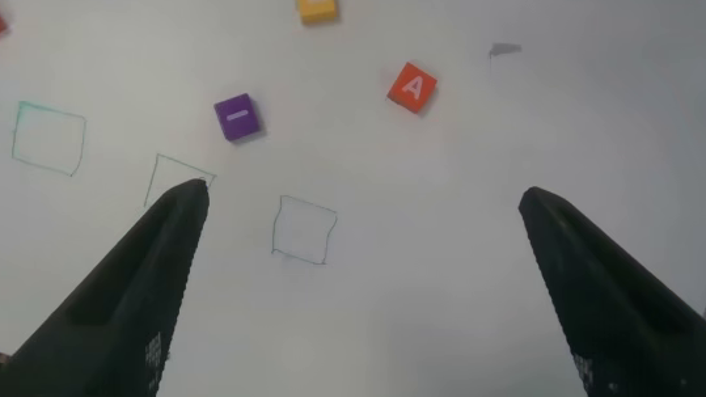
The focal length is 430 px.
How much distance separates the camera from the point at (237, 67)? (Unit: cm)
Around 36.2 centimetres.
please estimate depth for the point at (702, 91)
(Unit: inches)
Around 15.6 inches.
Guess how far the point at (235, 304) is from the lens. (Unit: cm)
Around 35.5 centimetres.
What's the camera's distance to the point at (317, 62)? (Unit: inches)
Around 14.5 inches.
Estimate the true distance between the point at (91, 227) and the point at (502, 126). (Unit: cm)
Around 36.4 centimetres.
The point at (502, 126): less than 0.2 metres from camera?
No.
